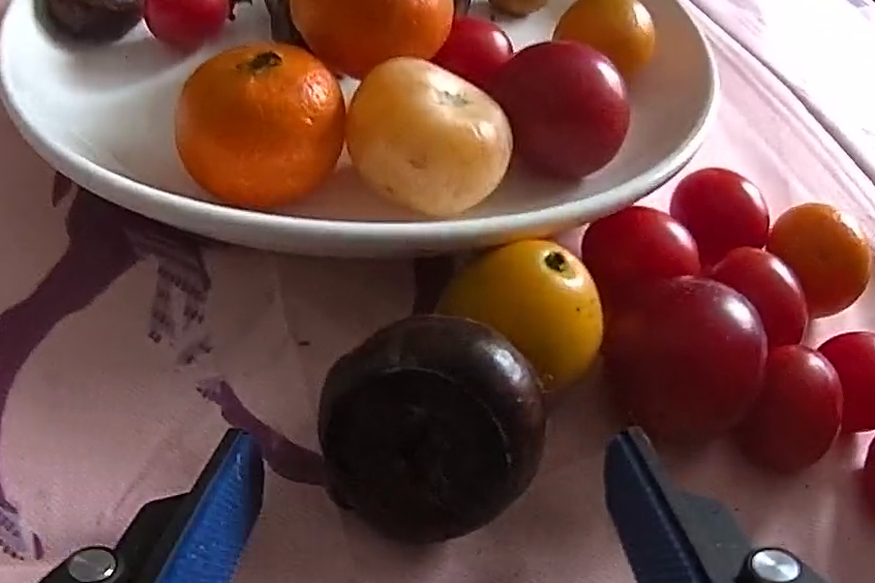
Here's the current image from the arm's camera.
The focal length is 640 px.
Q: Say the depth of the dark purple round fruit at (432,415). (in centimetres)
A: Estimated at 11.0 cm.
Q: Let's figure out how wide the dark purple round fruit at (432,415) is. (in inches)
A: About 1.7 in.
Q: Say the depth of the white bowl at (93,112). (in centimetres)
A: 17.6 cm from the camera.
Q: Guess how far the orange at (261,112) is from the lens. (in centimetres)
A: Close to 13.9 cm.
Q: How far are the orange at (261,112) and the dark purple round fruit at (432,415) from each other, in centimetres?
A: About 7.9 cm apart.
